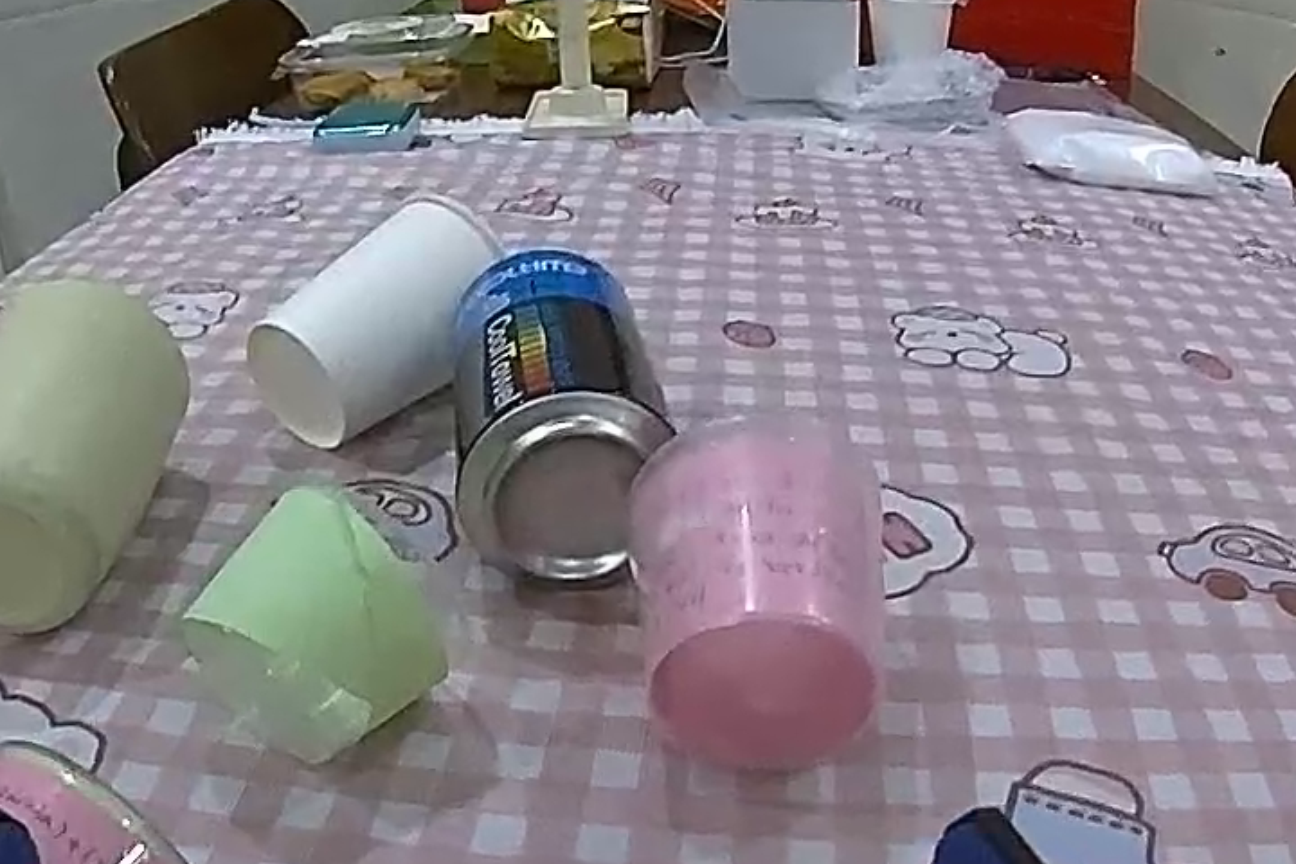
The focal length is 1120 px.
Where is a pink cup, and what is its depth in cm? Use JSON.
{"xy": [760, 517], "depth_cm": 25.5}
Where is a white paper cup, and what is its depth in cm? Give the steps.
Position in the image: (360, 339)
Endpoints: (276, 413), (494, 236)
Size in the image = √((494 − 276)² + (413 − 236)²) = 281 px
Real size ≈ 10.4 cm
Depth = focal length × real size ÷ size in the image = 1120 × 10.4 ÷ 281 = 41.5 cm
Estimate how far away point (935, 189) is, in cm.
61.3
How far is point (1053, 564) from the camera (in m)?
0.317
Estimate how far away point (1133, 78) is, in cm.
90.3
